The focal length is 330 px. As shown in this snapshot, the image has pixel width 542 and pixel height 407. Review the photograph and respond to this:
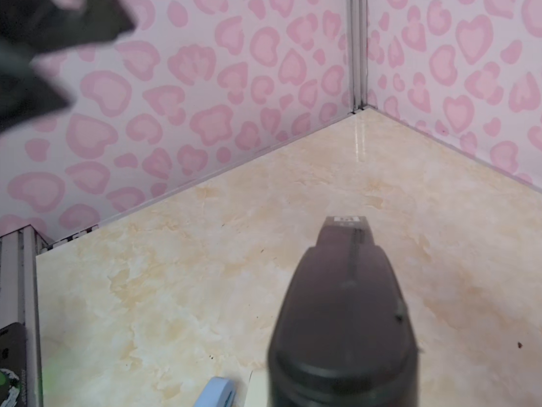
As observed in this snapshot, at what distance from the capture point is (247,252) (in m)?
0.516

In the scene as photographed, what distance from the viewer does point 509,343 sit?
322 millimetres

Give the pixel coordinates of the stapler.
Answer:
[343,319]

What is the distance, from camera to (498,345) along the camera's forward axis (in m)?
0.323

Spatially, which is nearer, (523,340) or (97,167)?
(523,340)

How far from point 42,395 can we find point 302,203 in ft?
1.289

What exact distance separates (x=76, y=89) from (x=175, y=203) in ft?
0.732

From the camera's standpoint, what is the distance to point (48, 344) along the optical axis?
0.477 m

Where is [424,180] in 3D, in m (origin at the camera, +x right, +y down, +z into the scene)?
(0.278, -0.039, 0.551)

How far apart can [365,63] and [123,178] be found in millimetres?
588

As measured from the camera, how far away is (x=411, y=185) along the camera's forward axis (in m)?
0.549

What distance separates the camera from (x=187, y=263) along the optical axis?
1.731 ft

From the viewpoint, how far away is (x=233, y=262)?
50.7cm

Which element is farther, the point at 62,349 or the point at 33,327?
the point at 33,327

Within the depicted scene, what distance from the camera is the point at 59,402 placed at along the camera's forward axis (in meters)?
0.413

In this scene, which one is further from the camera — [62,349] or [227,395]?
[62,349]

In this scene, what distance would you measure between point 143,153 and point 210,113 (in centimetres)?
14.7

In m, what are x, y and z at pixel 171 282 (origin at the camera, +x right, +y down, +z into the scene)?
(-0.133, 0.105, 0.508)
